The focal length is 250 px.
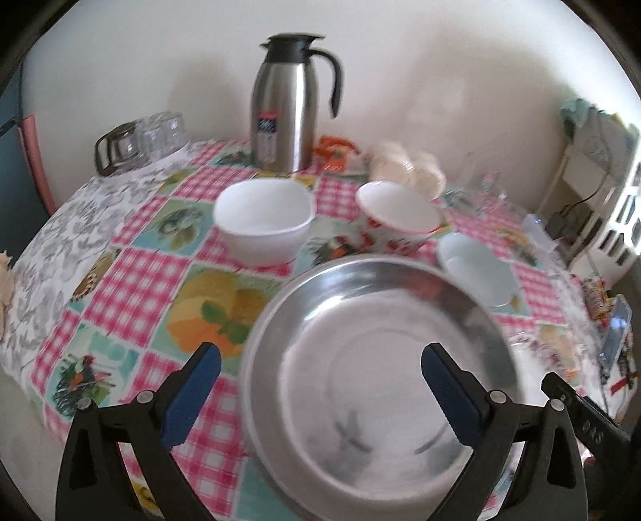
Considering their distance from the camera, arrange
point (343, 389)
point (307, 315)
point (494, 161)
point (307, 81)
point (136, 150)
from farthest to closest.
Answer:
point (494, 161) → point (136, 150) → point (307, 81) → point (307, 315) → point (343, 389)

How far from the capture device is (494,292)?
246mm

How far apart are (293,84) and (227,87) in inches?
11.18

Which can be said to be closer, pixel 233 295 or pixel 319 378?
pixel 319 378

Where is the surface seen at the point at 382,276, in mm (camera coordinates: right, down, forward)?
(59, 1, 223)

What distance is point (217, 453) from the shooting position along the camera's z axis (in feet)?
0.47

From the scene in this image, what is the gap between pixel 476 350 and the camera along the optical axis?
0.627 feet

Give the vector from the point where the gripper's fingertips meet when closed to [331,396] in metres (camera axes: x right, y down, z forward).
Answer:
(0.009, 0.051, 0.029)

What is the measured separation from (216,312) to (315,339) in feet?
0.36

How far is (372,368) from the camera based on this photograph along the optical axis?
18.4 cm

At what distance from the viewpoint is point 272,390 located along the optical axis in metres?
0.15

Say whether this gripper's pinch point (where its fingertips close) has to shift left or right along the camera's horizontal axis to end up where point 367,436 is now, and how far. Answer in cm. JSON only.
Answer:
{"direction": "right", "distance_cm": 3.3}

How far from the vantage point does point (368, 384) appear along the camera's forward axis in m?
0.17

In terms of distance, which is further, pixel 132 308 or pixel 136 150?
pixel 136 150

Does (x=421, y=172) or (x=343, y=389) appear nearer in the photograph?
(x=343, y=389)

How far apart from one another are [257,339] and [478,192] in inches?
18.81

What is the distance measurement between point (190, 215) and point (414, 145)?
542 mm

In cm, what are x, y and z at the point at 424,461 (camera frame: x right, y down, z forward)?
(7.5, 13.3, 12.6)

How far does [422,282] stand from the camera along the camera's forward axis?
0.22 metres

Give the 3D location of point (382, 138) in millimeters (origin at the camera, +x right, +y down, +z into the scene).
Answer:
(159, -344, 536)

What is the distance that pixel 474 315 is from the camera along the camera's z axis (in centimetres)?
19.9

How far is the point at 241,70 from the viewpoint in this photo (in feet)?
1.40

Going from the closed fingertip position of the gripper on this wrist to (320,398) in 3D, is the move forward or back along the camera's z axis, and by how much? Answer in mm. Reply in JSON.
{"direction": "forward", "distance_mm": 26}

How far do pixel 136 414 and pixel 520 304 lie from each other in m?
0.43

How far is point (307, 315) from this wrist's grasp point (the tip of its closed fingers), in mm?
70

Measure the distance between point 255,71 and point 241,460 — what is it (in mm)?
705

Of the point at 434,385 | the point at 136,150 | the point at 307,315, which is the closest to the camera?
the point at 434,385
